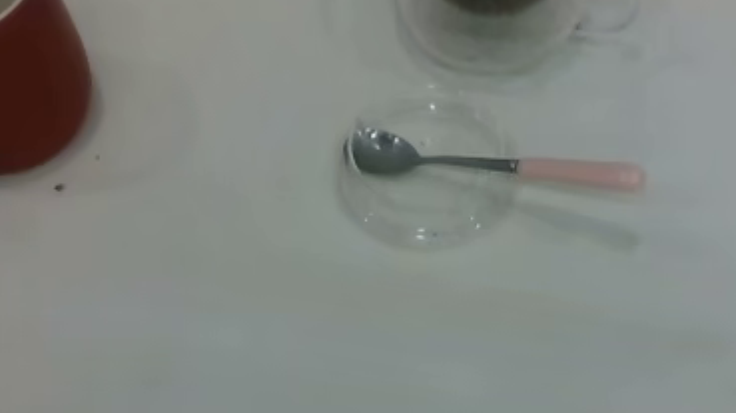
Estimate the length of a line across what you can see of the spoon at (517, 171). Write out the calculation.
Actual size ≈ 13.7 cm
Opposite edges: (350, 147), (639, 189)
Size in the image = √((639 - 350)² + (189 - 147)²) = 292 px
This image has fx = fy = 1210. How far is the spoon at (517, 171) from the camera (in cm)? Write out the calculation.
Distance from the camera = focal length × actual size / size in the image = 1210 × 13.7 / 292 = 56.8 cm
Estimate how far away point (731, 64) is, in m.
0.601
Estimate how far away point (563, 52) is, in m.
0.607
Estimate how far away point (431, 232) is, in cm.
55.7
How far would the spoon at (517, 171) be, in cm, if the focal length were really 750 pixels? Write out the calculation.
Distance from the camera = focal length × actual size / size in the image = 750 × 13.7 / 292 = 35.2 cm
